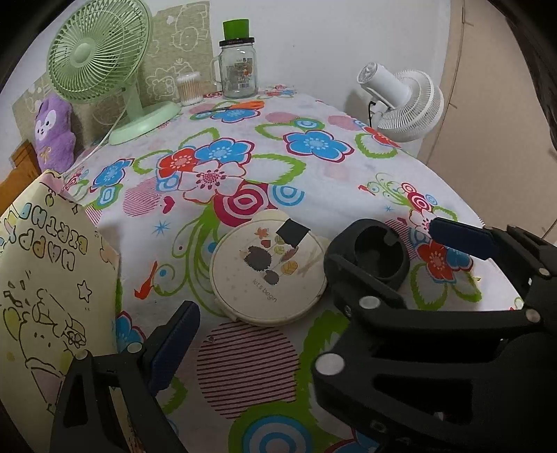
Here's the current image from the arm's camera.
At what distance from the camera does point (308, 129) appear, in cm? ~26.0 cm
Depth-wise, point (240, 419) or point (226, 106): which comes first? Point (240, 419)
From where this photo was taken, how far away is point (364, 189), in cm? ~18.3 cm
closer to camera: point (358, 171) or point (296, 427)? Point (296, 427)
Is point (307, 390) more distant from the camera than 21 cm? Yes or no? No
